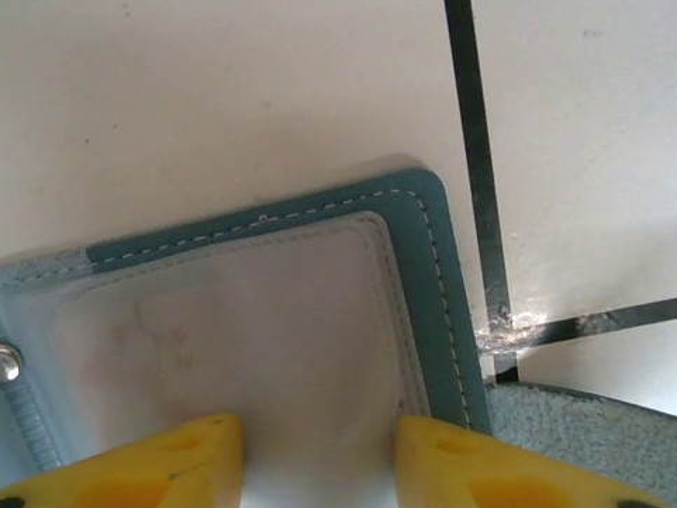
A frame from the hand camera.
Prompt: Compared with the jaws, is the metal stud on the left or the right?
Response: left

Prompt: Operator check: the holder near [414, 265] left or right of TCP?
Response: right

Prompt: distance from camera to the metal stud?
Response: approx. 9.6 centimetres

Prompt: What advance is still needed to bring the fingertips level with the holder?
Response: approx. 1.1 centimetres

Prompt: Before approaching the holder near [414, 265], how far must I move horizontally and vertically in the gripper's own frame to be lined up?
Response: 1.5 centimetres right, 2.8 centimetres up

